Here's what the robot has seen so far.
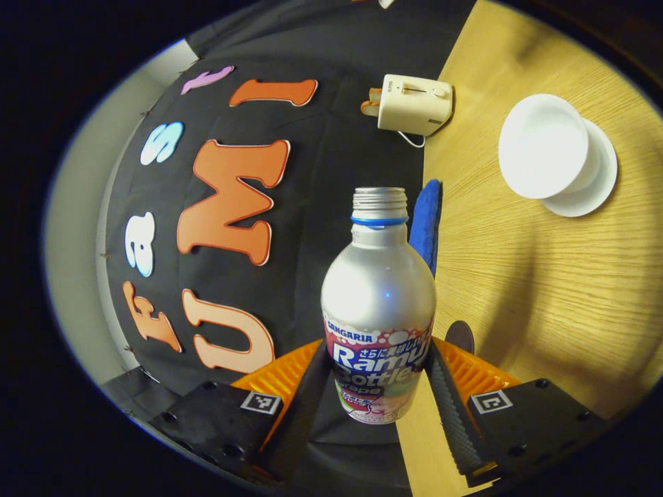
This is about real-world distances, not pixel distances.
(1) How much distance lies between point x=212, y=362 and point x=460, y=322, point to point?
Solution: approximately 0.653 m
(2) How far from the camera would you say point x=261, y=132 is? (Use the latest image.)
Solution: approximately 0.503 m
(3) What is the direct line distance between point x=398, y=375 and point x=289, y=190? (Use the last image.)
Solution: approximately 0.484 m
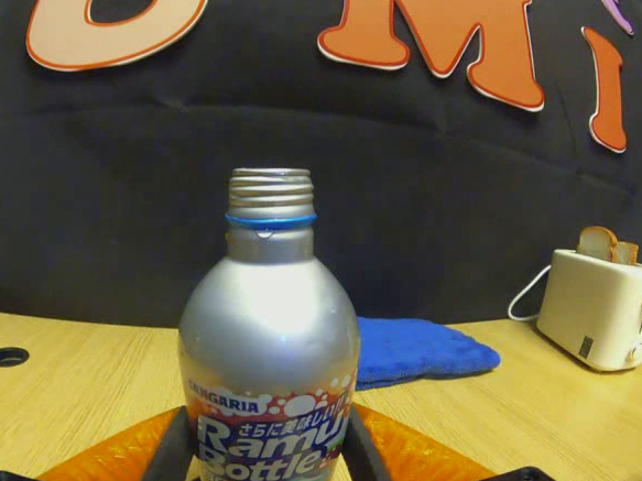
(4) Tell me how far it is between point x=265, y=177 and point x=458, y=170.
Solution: approximately 0.401 m
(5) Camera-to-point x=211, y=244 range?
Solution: approximately 0.386 m
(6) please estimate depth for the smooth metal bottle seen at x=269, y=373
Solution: approximately 0.085 m
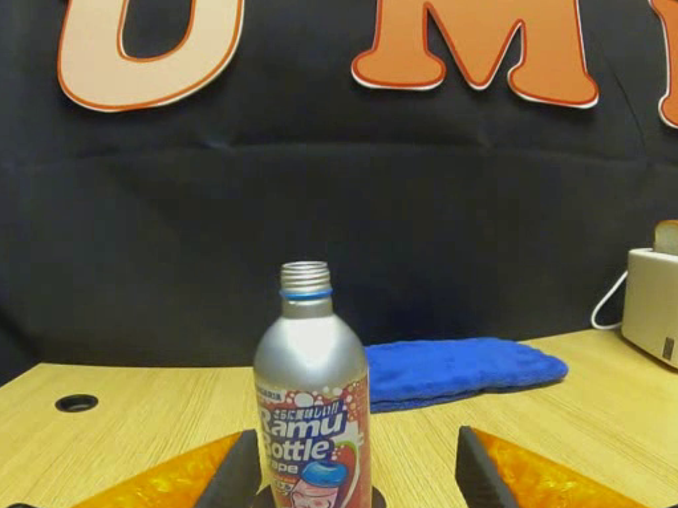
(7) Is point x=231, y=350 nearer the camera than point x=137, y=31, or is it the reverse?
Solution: point x=137, y=31
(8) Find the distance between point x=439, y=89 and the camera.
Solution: approximately 0.426 m
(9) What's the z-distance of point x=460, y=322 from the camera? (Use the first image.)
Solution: approximately 0.236 m
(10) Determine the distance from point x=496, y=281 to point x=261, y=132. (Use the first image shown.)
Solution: approximately 0.629 m
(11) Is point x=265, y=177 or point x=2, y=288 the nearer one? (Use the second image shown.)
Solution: point x=265, y=177
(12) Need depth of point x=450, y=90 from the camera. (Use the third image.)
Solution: approximately 0.427 m
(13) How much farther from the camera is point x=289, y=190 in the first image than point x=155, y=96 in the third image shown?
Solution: 0.114 m
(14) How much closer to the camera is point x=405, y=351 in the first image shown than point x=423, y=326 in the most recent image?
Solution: 0.414 m
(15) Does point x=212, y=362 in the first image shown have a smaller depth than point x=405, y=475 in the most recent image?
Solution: no
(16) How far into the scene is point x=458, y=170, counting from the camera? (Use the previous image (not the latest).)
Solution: approximately 0.433 m
